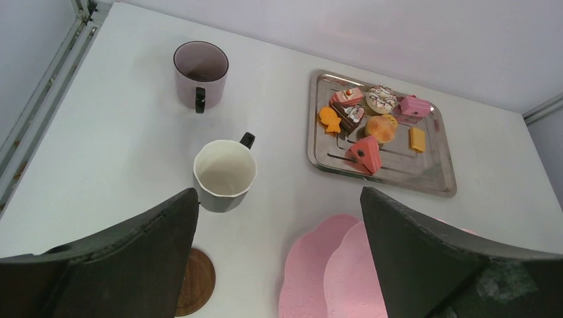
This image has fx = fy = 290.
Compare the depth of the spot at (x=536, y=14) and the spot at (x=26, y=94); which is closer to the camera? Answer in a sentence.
The spot at (x=26, y=94) is nearer the lens.

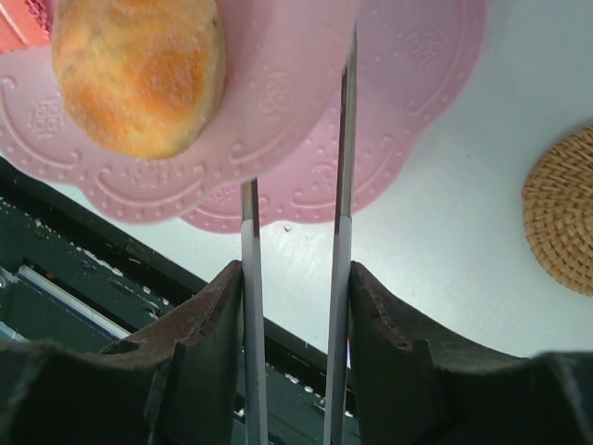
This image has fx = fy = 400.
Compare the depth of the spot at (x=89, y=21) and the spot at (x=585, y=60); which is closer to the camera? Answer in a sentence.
The spot at (x=89, y=21) is nearer the lens.

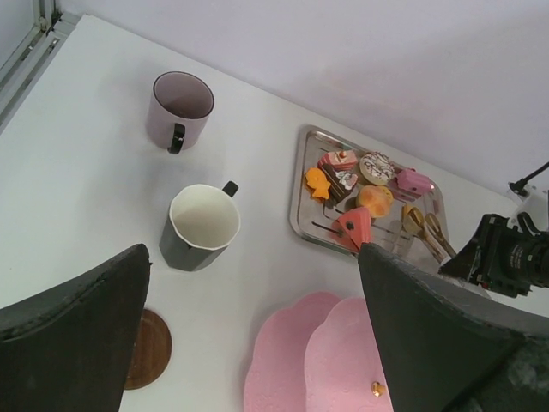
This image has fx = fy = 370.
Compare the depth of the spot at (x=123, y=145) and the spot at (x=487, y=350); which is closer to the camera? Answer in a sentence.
The spot at (x=487, y=350) is nearer the lens.

